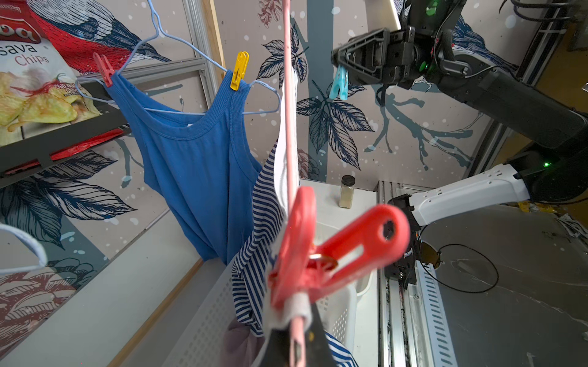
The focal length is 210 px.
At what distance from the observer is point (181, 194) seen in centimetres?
47.2

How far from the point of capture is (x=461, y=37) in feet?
1.833

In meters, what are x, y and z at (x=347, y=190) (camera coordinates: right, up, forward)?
(0.182, -0.033, 0.682)

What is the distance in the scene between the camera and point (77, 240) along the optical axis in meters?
0.546

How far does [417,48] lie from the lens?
31.9 cm

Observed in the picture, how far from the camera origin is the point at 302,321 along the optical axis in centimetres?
6.6

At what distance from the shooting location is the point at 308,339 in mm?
64

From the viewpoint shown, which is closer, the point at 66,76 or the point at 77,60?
the point at 66,76

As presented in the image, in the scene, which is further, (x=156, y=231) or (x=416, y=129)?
(x=416, y=129)

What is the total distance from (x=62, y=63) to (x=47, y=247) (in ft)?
1.321

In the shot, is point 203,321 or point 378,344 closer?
point 203,321

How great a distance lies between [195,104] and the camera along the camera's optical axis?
857mm

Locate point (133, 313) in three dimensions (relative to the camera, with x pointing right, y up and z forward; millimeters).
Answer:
(-361, -287, 468)

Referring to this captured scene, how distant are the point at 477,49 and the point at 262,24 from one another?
2.096 feet

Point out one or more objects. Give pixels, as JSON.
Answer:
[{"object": "red clothespin", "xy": [334, 251]}]

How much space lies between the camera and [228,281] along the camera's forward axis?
42.4 cm

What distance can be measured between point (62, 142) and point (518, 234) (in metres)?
1.118

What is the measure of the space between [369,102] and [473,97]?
400mm
